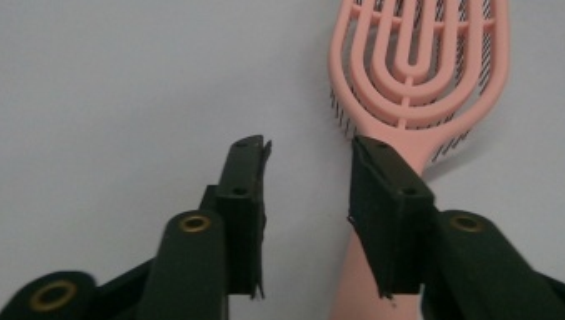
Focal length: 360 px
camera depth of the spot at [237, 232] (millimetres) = 78
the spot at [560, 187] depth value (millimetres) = 163
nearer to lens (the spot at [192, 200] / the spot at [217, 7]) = spot at [192, 200]
